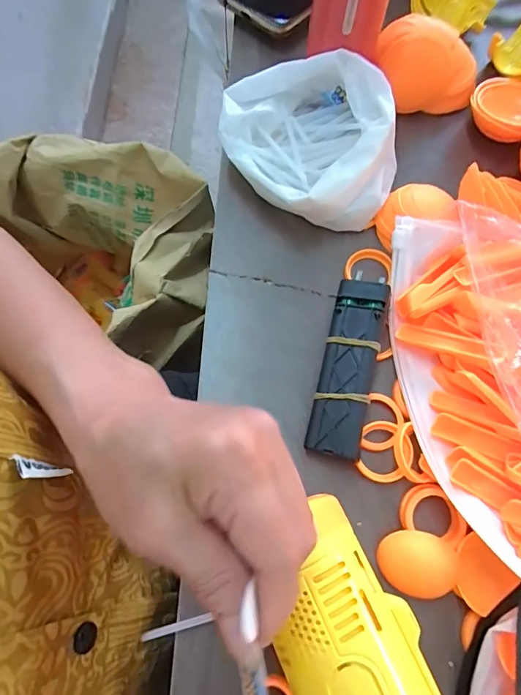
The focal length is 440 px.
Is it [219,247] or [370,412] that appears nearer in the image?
[370,412]

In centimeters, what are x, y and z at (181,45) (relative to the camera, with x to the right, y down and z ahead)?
(-26.0, -99.6, 146.0)

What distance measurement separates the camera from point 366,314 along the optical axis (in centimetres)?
26.6

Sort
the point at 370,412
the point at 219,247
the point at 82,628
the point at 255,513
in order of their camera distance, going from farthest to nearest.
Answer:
the point at 219,247 → the point at 370,412 → the point at 82,628 → the point at 255,513

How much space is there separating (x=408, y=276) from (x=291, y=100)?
0.152m

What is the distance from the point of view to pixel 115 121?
4.545 ft

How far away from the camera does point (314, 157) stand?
12.12 inches

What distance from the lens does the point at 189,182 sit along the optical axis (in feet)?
1.730

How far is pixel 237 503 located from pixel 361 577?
0.328 feet

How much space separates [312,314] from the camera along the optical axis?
0.294 metres

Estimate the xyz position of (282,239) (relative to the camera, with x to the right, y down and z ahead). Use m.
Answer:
(0.016, -0.078, 0.318)

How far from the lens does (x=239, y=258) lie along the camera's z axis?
1.013 ft

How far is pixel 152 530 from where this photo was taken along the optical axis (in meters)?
0.146

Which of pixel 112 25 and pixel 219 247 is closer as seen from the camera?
pixel 219 247

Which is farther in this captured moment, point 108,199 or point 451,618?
point 108,199

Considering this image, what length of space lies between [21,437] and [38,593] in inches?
2.51

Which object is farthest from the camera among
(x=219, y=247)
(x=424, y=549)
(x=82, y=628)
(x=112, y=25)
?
(x=112, y=25)

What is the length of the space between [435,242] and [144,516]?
9.72 inches

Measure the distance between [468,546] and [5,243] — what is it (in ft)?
1.004

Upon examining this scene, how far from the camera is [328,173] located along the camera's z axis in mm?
294

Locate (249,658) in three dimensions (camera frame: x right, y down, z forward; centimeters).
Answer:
(-0.3, 10.2, 14.5)

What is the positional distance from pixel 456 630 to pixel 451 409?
119 mm

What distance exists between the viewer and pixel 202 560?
0.150 metres
